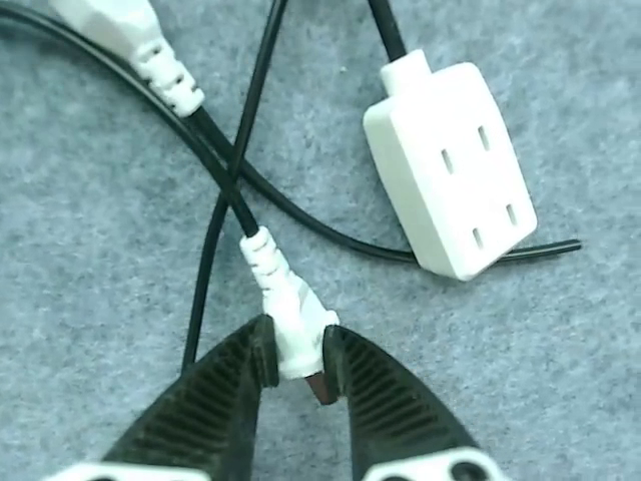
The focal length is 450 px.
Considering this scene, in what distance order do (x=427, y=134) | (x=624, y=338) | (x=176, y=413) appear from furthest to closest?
(x=624, y=338), (x=427, y=134), (x=176, y=413)

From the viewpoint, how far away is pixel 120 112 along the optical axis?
11.2 centimetres

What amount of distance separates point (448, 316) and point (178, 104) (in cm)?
10.2

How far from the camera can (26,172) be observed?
112 millimetres

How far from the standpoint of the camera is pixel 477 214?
4.54 inches

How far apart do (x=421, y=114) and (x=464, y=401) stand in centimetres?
10.3

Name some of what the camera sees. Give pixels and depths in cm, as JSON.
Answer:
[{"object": "two-prong plug", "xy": [286, 301], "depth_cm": 11.8}, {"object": "white outlet block", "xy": [451, 165], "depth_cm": 11.1}]

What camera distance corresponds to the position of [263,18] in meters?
0.111

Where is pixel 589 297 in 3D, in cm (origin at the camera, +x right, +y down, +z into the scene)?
(8.9, 1.9, 15.7)

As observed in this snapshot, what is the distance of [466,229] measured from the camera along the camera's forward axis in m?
0.115

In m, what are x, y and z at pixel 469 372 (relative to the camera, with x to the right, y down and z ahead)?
(0.047, 0.045, 0.156)

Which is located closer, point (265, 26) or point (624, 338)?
point (265, 26)

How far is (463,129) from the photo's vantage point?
0.362ft

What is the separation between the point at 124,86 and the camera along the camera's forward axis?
110 mm

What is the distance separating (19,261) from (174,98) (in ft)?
0.196

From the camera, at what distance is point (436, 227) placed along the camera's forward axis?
115 mm

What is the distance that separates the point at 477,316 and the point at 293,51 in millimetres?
99

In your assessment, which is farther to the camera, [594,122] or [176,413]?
[594,122]
